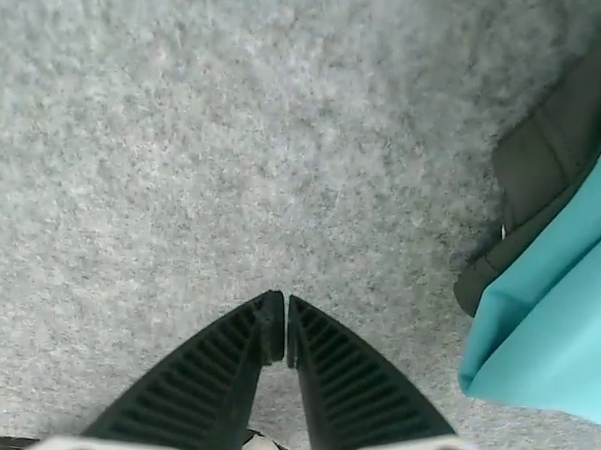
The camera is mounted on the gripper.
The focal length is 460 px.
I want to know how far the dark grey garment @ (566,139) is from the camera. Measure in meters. 0.140
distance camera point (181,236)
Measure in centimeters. 19.7
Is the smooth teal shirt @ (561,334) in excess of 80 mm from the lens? Yes
